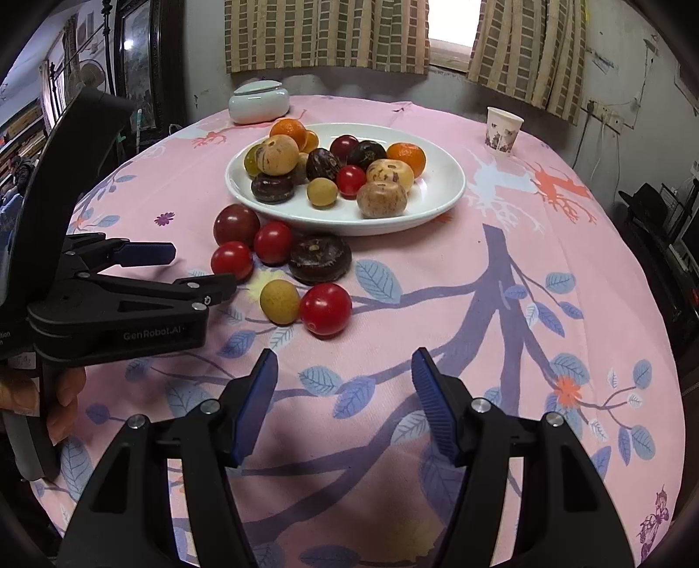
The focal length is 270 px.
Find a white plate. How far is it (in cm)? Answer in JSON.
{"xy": [435, 192], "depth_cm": 26.2}
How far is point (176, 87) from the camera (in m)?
0.936
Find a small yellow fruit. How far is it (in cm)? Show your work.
Location: (280, 300)
Opposite edges: (280, 279), (280, 325)
Size in the image = 325 − 279 = 46 px
Real size ≈ 2.8 cm
Depth = focal length × real size / size in the image = 270 × 2.8 / 46 = 16.4 cm
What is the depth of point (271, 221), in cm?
19.8
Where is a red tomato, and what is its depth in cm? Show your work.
Location: (326, 304)
Opposite edges: (325, 283), (325, 335)
Size in the image = 335 − 283 = 52 px
Real size ≈ 3.0 cm
Depth = focal length × real size / size in the image = 270 × 3.0 / 52 = 15.6 cm
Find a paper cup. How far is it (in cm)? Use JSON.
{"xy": [503, 125], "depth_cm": 34.8}
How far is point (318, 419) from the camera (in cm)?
12.7
